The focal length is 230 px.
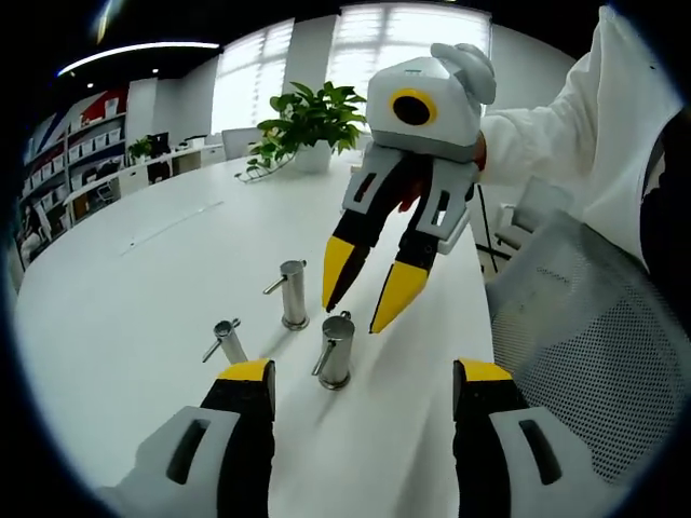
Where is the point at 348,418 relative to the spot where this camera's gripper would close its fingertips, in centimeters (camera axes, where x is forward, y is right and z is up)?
(2.5, -1.3, -5.5)

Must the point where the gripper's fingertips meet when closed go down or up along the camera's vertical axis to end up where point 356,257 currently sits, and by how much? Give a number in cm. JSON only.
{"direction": "up", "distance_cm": 6.3}

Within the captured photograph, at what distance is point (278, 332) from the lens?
19.8 cm

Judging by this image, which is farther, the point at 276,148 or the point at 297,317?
the point at 276,148

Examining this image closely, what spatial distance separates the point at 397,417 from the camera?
0.14m

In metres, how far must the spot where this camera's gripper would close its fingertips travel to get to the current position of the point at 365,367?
0.07

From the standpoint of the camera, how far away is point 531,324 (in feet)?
0.69

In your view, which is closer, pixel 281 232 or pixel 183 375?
pixel 183 375

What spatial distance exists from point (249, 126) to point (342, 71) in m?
1.63

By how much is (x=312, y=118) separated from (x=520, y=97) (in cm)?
227.3

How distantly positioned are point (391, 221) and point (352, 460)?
424 mm

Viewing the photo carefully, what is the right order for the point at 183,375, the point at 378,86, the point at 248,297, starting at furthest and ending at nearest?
the point at 248,297 > the point at 183,375 > the point at 378,86

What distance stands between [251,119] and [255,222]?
132.04 inches

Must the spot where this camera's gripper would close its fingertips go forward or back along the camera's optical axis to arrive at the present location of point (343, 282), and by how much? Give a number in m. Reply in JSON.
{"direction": "forward", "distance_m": 0.036}

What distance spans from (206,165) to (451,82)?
323.6 centimetres

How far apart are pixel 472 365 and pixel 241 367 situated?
0.354 ft

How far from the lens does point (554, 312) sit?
18.6 centimetres

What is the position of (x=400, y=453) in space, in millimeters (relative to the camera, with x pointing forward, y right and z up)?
(118, 27, -134)

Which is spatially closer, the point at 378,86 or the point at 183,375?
the point at 378,86

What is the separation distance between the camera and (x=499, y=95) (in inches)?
59.83

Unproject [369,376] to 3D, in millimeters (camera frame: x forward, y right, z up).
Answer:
(175, 7, -94)

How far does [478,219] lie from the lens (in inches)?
86.19

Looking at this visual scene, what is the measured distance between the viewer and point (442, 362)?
0.634 ft

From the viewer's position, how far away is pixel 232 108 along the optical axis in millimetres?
2620

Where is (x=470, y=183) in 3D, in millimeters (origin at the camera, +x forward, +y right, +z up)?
(135, 73, 53)

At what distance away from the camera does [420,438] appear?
12.9 centimetres

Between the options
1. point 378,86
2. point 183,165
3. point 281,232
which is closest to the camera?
point 378,86
